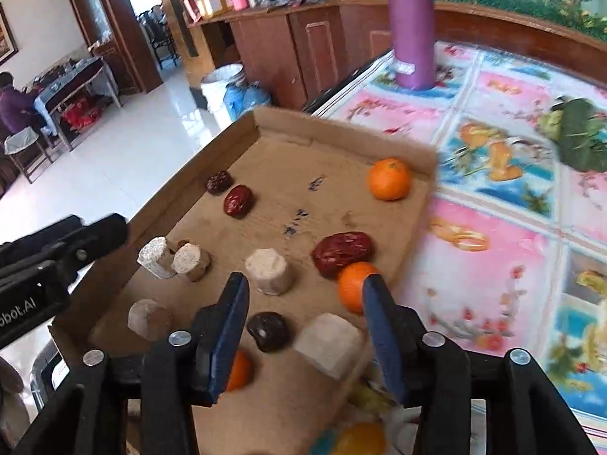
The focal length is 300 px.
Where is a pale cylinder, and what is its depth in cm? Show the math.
Position in the image: (269, 271)
Opposite edges: (256, 283), (284, 258)
Size in the image = √((284 - 256)² + (283 - 258)²) = 38 px
Real size ≈ 2.4 cm
Distance from the camera = focal length × real size / size in the image = 300 × 2.4 / 38 = 18.9 cm
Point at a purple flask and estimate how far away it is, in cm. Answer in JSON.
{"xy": [410, 15], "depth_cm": 31.4}
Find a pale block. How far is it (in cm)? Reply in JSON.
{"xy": [328, 340], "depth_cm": 14.9}
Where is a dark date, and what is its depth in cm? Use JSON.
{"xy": [267, 332], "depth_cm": 16.7}
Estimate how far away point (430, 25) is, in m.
0.32
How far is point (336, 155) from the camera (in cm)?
29.2
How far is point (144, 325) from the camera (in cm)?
17.2
